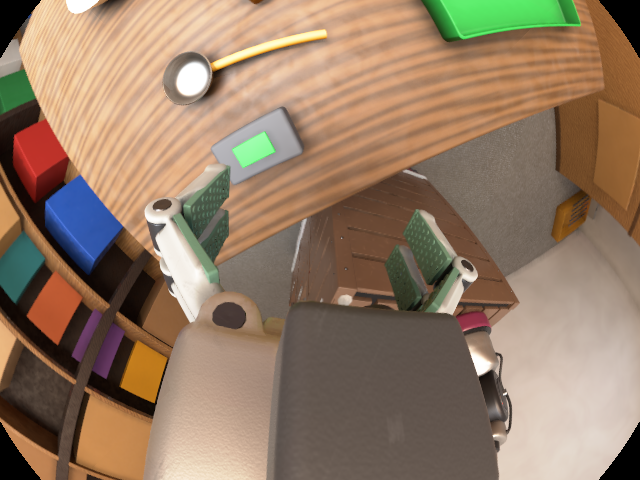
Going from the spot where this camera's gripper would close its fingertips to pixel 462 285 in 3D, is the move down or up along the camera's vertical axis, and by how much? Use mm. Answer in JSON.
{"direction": "down", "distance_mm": 33}

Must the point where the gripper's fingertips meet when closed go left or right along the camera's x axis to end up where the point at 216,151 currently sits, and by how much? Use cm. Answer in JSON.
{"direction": "left", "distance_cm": 12.1}

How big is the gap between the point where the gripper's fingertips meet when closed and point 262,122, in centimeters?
15.0

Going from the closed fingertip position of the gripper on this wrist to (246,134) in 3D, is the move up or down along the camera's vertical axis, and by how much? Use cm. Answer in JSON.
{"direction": "up", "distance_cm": 10.5}

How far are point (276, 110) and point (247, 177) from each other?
8.8 cm

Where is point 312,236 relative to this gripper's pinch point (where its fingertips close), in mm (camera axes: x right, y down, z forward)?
(-23, 1, 574)

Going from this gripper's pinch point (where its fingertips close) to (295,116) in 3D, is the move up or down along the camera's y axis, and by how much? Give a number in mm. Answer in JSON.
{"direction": "up", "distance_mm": 134}

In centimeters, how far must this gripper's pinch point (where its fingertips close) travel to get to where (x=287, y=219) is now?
19.8

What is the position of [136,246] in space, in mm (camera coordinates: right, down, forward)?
(-1427, 51, 1309)

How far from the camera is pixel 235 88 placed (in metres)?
0.21

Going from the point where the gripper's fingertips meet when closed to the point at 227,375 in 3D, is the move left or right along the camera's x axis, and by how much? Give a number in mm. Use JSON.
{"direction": "left", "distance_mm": 17}

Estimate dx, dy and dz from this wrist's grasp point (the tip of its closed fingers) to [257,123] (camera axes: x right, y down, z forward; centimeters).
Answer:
(-6.7, -11.4, 7.5)

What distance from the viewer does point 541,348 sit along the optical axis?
3.361 ft

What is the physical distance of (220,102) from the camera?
215mm

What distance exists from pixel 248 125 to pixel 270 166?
55 millimetres

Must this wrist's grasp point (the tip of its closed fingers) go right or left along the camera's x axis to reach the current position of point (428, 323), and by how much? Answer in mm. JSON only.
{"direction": "right", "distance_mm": 18}

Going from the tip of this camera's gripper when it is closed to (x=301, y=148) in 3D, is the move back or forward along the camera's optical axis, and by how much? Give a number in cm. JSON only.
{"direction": "forward", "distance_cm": 9.7}

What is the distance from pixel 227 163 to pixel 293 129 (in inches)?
3.47

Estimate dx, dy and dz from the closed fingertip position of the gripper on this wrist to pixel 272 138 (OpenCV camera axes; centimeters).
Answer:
(-5.1, -10.0, 8.7)

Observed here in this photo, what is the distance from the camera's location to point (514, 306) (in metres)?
0.39
